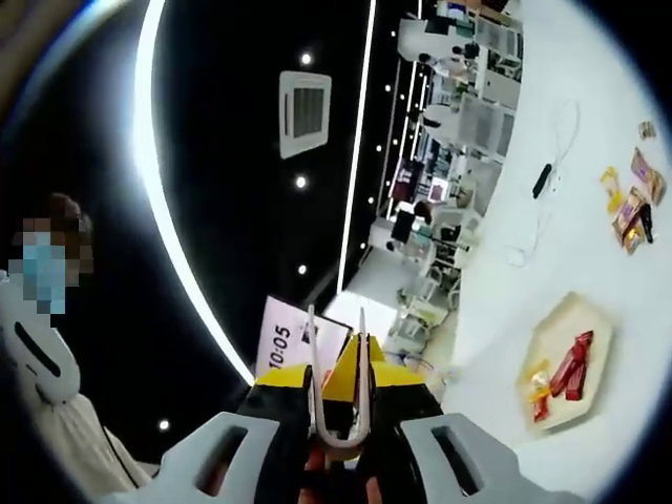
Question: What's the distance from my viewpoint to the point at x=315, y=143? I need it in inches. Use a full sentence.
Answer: The estimated depth of the point at x=315, y=143 from the camera is 94.8 in.

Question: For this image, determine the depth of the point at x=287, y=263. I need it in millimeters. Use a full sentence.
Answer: In camera coordinates, the point at x=287, y=263 has a depth of 3204 mm.

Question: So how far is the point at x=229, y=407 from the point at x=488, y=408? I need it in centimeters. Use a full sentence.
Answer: The vector from the point at x=229, y=407 to the point at x=488, y=408 has a length of 432.1 cm.

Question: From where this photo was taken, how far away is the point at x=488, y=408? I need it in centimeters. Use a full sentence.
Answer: Relative to the camera, the point at x=488, y=408 sits at a depth of 31.8 cm.

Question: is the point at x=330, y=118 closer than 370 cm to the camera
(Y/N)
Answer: Y

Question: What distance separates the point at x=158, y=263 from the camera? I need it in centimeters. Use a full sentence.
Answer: Looking through the camera, the point at x=158, y=263 is about 152.7 cm away.

